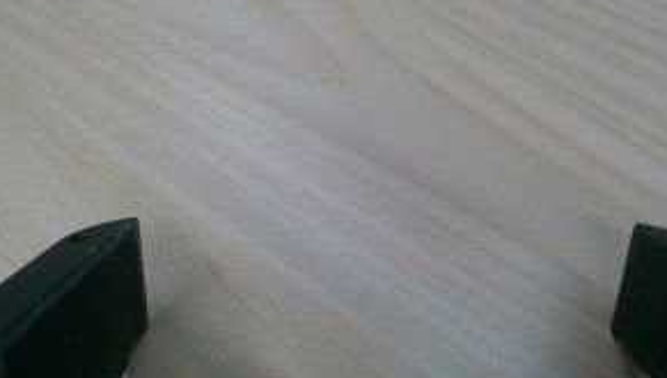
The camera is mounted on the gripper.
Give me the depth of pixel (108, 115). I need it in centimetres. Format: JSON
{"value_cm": 12.6}

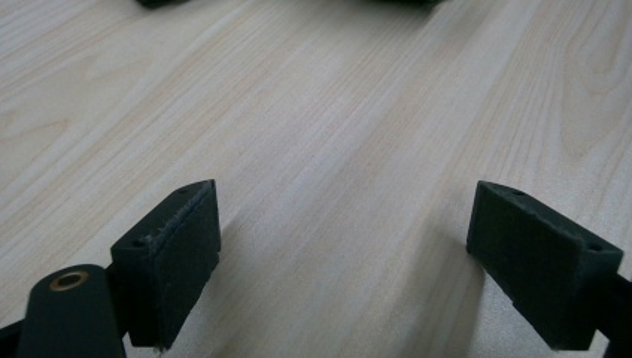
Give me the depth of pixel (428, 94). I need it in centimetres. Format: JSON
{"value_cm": 13.3}

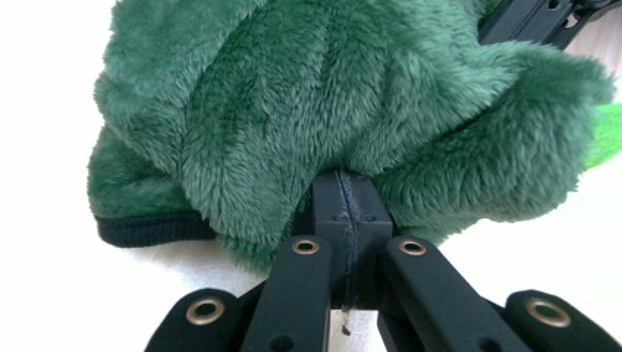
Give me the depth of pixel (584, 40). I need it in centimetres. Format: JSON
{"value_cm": 16.4}

